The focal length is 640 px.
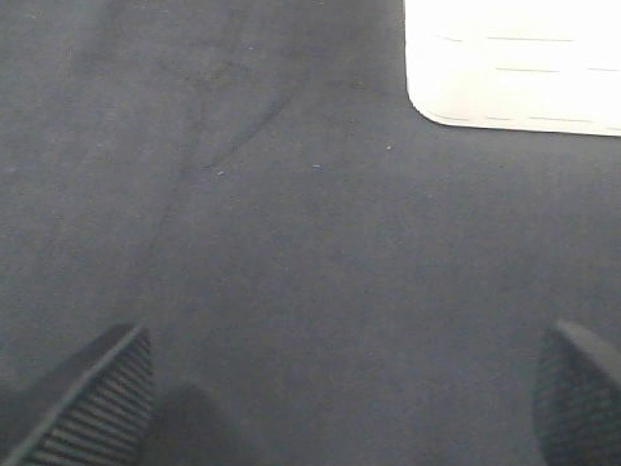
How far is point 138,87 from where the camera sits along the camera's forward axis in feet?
1.50

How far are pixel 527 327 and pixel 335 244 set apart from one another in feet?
0.38

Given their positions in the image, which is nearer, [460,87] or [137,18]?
[460,87]

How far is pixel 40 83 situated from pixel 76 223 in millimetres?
130

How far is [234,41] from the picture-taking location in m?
0.47

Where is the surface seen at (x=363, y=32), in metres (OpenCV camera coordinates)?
(0.039, -0.148, 0.471)

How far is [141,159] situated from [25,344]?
0.429 feet

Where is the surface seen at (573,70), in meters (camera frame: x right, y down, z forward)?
(0.147, -0.091, 0.350)

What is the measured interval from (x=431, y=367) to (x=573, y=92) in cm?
17.9

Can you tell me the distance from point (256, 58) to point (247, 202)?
0.12 m

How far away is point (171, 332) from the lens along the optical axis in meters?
0.36

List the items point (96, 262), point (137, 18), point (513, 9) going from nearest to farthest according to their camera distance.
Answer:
point (513, 9)
point (96, 262)
point (137, 18)

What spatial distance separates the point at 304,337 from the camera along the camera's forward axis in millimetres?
351

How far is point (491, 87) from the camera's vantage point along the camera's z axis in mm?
375

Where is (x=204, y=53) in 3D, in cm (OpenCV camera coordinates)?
(-7.7, -13.1, 47.1)

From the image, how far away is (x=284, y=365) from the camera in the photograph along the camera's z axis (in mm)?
344

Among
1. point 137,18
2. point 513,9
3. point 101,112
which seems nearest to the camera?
point 513,9

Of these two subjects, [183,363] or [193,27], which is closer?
[183,363]

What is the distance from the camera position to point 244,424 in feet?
1.08

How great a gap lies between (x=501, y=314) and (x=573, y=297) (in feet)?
0.14

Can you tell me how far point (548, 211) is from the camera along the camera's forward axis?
37.9 cm

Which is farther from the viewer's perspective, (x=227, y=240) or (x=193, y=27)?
(x=193, y=27)

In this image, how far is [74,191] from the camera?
41.5 cm
